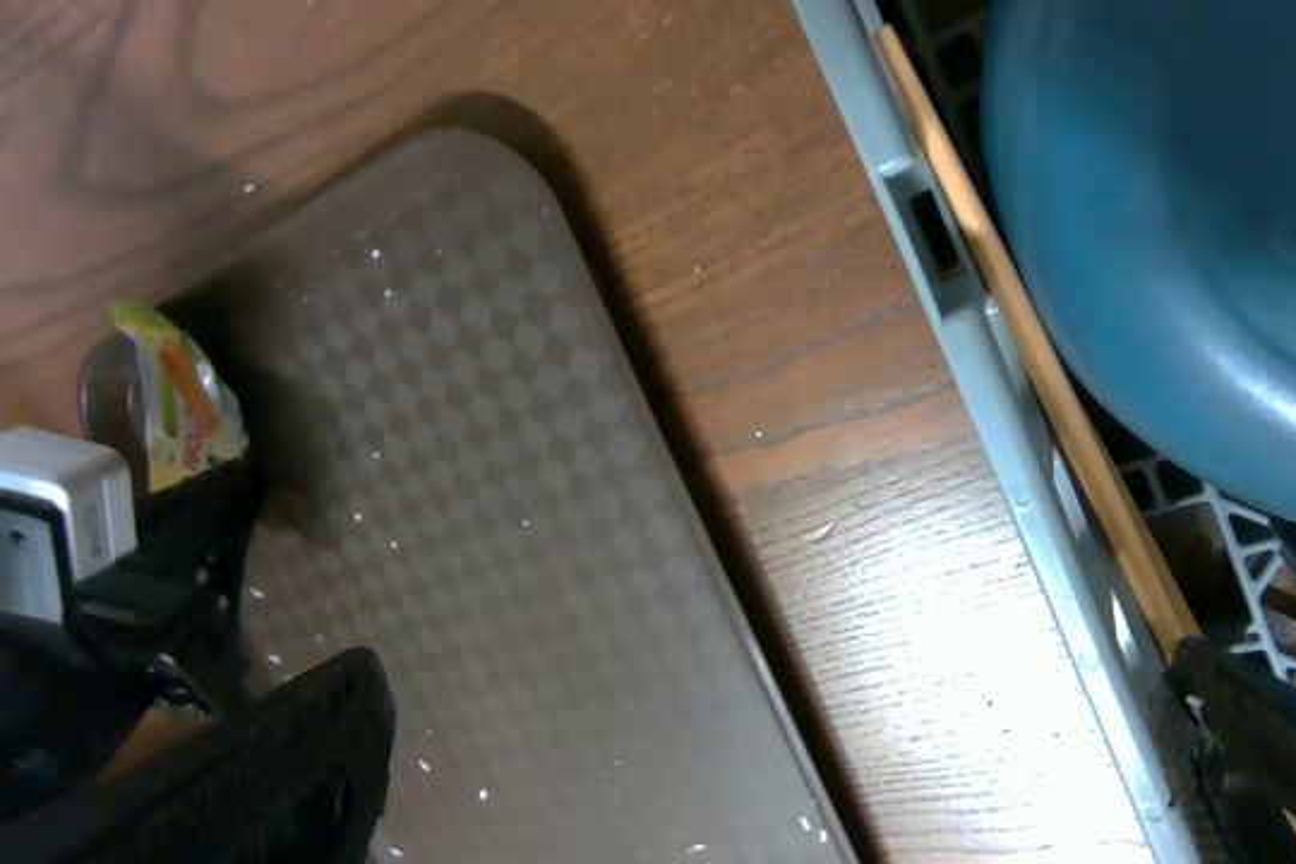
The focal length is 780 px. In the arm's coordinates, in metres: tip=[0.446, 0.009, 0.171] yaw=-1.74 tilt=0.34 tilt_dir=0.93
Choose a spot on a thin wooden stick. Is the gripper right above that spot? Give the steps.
Thin wooden stick: at (1138, 553)
Spot straight below the gripper: (926, 393)
Gap right in the picture ≈ 0.060 m
Gap up in the picture ≈ -0.022 m
Picture right, in the arm's axes = (cos(yaw), sin(yaw)) = (cos(-1.74), sin(-1.74)) = (-0.168, -0.986)
Picture up, in the arm's axes = (-sin(yaw), cos(yaw)) = (0.986, -0.168)
Move = gap right × picture right + gap up × picture up = 0.060 × (-0.168, -0.986) + (-0.022) × (0.986, -0.168) = (-0.032, -0.055) m
Goal = tip + move = (0.446, 0.009) + (-0.032, -0.055) = (0.414, -0.046) m
Length of the move = √((-0.032)² + (-0.055)²) = 0.064 m
Lined up (within 0.02 m)? 0.064 ≥ 0.02, so no
